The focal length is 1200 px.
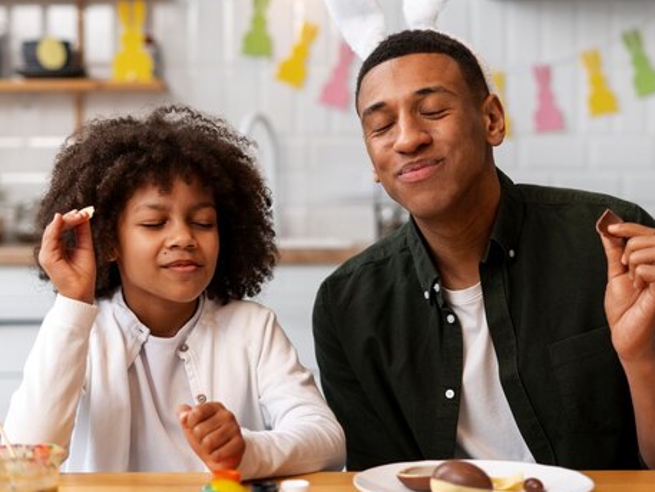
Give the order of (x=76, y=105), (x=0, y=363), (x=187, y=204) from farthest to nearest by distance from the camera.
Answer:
(x=76, y=105) > (x=0, y=363) > (x=187, y=204)

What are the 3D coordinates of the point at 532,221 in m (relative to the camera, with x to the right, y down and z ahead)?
(0.35, -0.04, 2.06)

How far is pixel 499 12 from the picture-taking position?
161 inches

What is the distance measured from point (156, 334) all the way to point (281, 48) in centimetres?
234

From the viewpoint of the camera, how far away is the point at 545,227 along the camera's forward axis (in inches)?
81.0

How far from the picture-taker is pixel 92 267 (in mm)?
1757

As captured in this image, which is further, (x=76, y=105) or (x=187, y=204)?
(x=76, y=105)

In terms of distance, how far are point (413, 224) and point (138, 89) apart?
219 centimetres

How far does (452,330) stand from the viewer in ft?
6.49

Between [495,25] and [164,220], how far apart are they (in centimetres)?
244

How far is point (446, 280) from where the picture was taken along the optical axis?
2.04 m

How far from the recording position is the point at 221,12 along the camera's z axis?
13.5 ft

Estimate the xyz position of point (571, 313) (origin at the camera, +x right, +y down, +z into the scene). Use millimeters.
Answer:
(400, 110, 1976)

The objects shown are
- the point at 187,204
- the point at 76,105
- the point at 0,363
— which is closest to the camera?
the point at 187,204

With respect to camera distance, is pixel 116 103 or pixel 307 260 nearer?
pixel 307 260

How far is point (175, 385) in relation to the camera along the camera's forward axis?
188 centimetres

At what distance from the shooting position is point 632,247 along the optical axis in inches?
60.5

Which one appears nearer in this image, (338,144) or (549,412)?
(549,412)

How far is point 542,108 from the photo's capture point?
411 cm

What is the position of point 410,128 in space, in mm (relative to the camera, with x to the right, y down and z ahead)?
(130, -183, 1875)

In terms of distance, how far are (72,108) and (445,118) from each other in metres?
2.48

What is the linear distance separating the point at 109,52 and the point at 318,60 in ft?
2.36

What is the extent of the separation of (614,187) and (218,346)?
254 centimetres
